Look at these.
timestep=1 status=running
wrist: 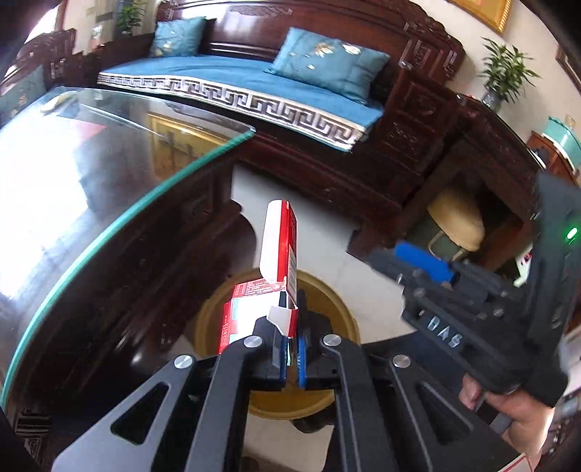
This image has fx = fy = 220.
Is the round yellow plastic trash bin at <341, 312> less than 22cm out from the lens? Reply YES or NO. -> NO
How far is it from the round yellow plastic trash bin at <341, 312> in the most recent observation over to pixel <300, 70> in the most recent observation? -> 96.4cm
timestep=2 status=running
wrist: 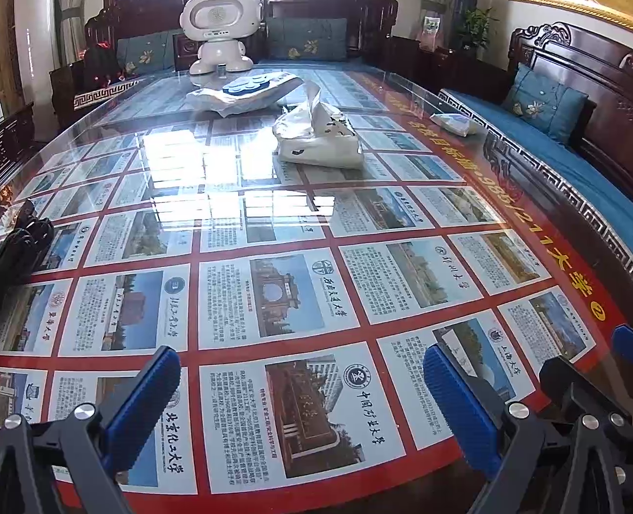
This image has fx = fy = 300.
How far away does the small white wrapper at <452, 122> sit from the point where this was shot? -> 48.8cm
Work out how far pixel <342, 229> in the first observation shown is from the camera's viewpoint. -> 92.4cm
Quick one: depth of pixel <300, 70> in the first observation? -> 77.1cm
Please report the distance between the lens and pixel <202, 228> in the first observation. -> 30.5cm
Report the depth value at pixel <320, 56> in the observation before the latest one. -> 72.2cm
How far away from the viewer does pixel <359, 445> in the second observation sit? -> 12.9cm
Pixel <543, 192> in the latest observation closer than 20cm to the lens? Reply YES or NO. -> NO
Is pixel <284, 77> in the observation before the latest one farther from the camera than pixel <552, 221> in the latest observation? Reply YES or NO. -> YES
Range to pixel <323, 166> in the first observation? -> 67.2cm
